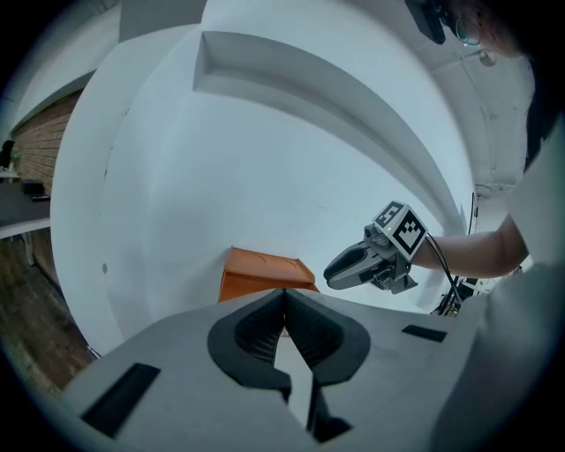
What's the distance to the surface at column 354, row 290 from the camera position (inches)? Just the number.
21.9
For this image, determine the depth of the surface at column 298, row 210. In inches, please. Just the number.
19.3
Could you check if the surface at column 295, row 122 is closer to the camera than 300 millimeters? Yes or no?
No.
